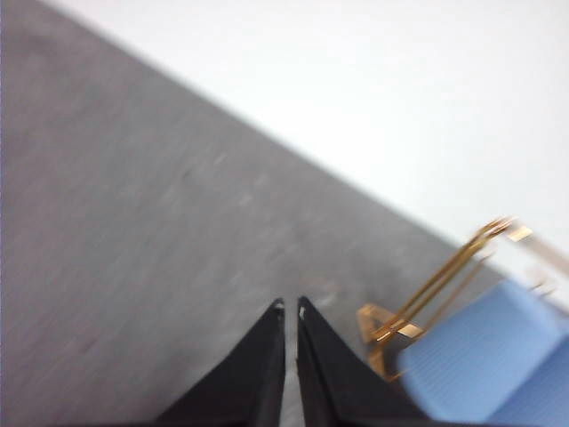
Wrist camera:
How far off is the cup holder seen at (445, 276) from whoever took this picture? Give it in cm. 36.7 cm
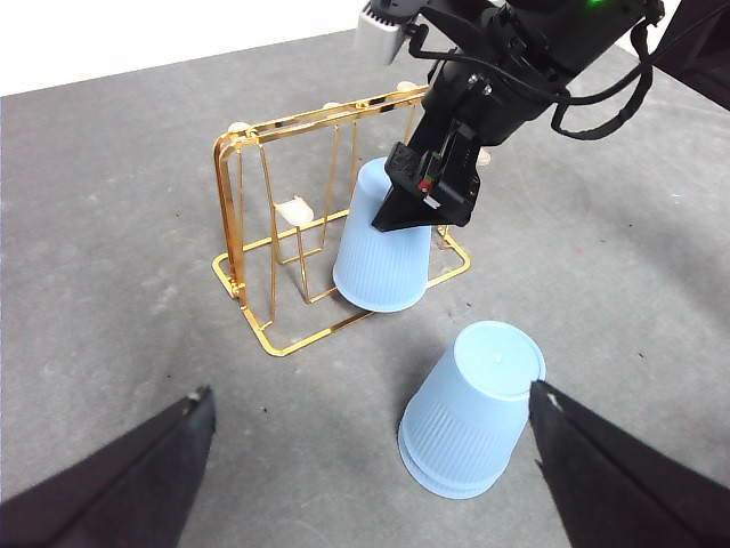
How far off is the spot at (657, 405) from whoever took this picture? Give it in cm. 45.2 cm
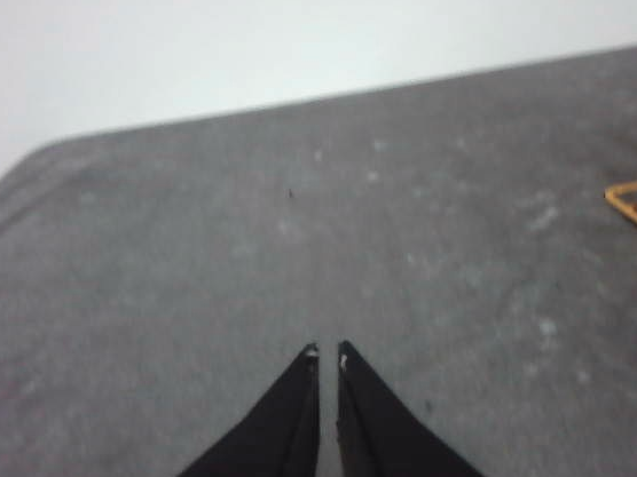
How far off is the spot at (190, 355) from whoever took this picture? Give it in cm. 31.4 cm
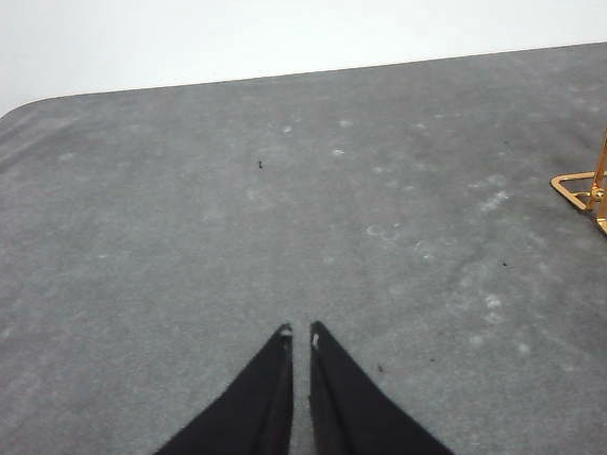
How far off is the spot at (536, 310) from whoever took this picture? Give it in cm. 28.1 cm
